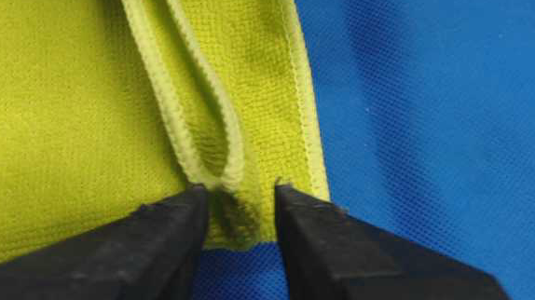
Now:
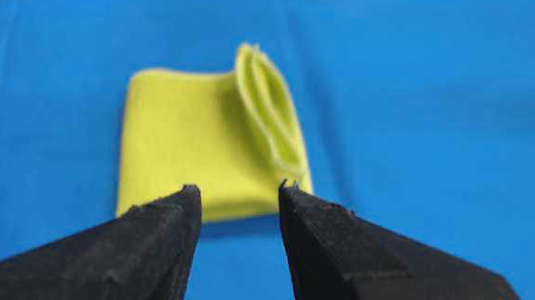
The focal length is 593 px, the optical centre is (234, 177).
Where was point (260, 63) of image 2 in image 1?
out of view
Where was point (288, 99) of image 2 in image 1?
out of view
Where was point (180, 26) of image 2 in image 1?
out of view
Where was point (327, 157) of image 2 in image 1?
[389, 88]
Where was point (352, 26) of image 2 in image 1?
out of view
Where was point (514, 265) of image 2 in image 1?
out of view
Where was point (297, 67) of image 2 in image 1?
out of view
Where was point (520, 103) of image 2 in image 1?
out of view
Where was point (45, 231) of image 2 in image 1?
out of view
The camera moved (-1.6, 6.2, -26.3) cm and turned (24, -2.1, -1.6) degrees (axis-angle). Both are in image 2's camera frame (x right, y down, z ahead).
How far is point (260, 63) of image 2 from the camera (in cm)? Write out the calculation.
In image 1: out of view, so can't triangulate
Depth by eye ≈ 44.4 cm
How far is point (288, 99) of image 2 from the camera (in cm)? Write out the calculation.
In image 1: out of view, so can't triangulate
Depth by eye ≈ 43.2 cm
